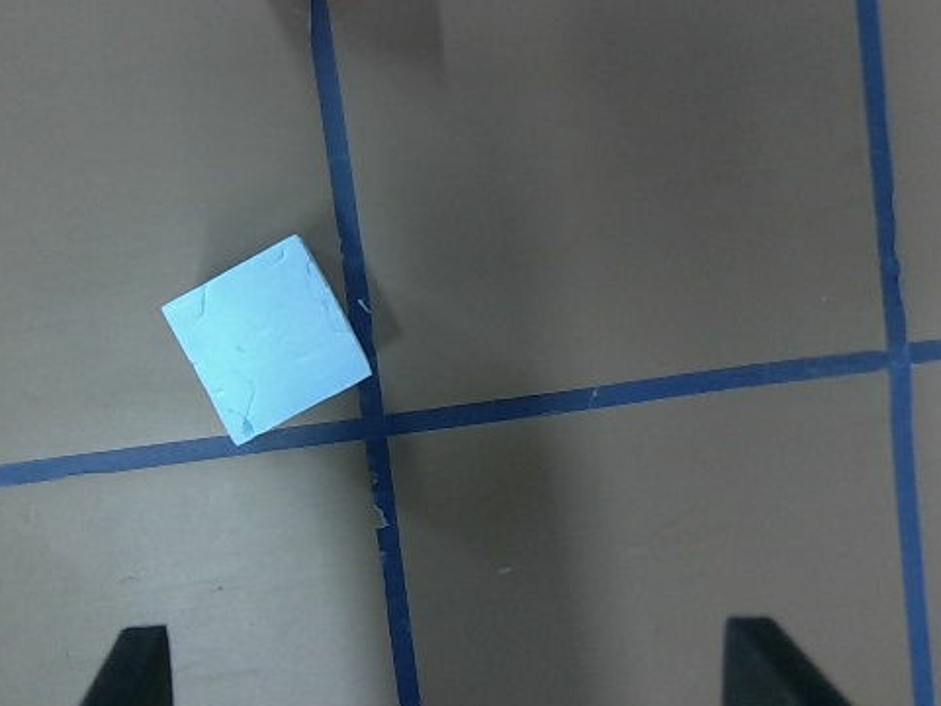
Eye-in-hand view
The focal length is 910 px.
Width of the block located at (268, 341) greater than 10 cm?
no
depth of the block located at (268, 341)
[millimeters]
346 mm
